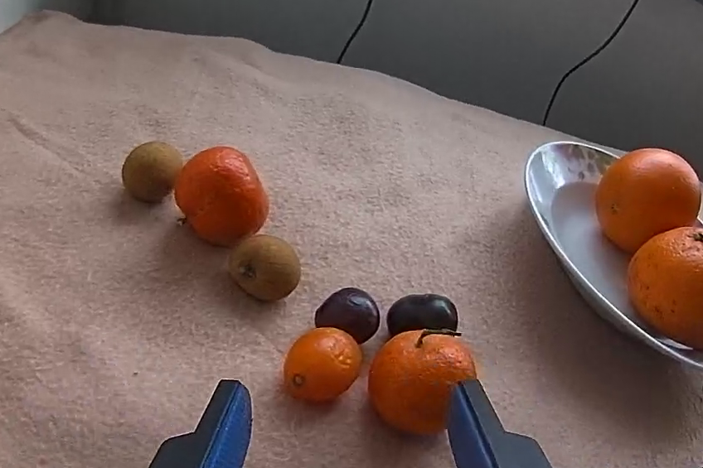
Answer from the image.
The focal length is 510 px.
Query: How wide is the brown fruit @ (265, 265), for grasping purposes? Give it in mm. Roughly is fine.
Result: 28 millimeters.
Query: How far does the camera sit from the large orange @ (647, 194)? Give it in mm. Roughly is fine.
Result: 255 millimeters.
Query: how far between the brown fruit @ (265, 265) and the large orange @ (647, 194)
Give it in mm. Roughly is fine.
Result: 217 millimeters.
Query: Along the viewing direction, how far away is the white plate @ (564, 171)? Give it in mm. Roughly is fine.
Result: 299 millimeters.
